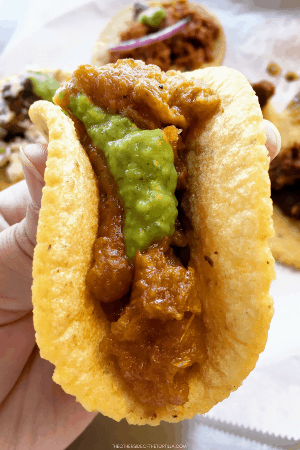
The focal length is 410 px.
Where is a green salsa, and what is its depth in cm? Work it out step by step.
Position in the image: (134, 173)
Opposite edges: (81, 93), (164, 237)
Apparent size = sqrt((164 - 81)^2 + (237 - 93)^2) = 166 px
Real size: about 4.5 cm
Depth = focal length * real size / apparent size = 410 * 4.5 / 166 = 11.1 cm
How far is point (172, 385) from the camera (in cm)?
11.1
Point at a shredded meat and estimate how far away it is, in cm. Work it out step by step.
Position in the image: (162, 268)
Opposite edges: (135, 63), (159, 406)
Apparent size = sqrt((159 - 135)^2 + (406 - 63)^2) = 344 px
Real size: about 9.5 cm
Depth = focal length * real size / apparent size = 410 * 9.5 / 344 = 11.3 cm
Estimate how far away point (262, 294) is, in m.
0.097
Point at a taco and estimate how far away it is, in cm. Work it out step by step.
Position in the image: (150, 254)
Opposite edges: (150, 424), (153, 65)
Apparent size = sqrt((153 - 150)^2 + (424 - 65)^2) = 359 px
Real size: about 9.8 cm
Depth = focal length * real size / apparent size = 410 * 9.8 / 359 = 11.2 cm
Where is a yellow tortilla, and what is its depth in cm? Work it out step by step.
Position in the image: (213, 242)
Opposite edges: (89, 410), (245, 80)
Apparent size = sqrt((245 - 89)^2 + (410 - 80)^2) = 365 px
Real size: about 9.4 cm
Depth = focal length * real size / apparent size = 410 * 9.4 / 365 = 10.6 cm
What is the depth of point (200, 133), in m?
0.122
